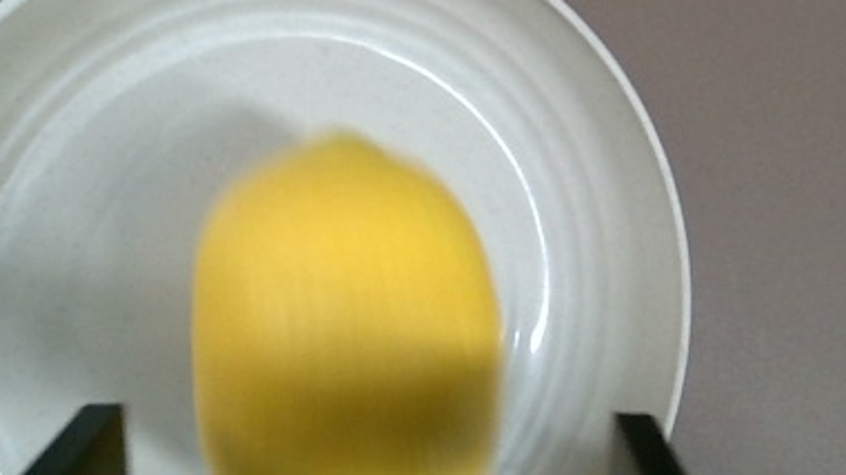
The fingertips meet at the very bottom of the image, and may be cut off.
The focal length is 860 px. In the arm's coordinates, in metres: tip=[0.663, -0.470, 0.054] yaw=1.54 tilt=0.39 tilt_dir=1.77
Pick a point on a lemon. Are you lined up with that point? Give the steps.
Lemon: pixel (345, 320)
Going straight down, the gripper lands at: (370, 456)
Offset right in the image ≈ -0.007 m
Offset up in the image ≈ 0.029 m
Image right, in the arm's axes = (cos(yaw), sin(yaw)) = (cos(1.54), sin(1.54)) = (0.031, 1.000)
Image up, in the arm's axes = (-sin(yaw), cos(yaw)) = (-1.000, 0.031)
Move = offset right × image right + offset up × image up = -0.007 × (0.031, 1.000) + 0.029 × (-1.000, 0.031) = (-0.029, -0.006) m
Target = tip + move = (0.663, -0.470) + (-0.029, -0.006) = (0.634, -0.476) m
Distance to move = √((-0.029)² + (-0.006)²) = 0.030 m
Lined up (within 0.02 m)? 0.030 ≥ 0.02, so no
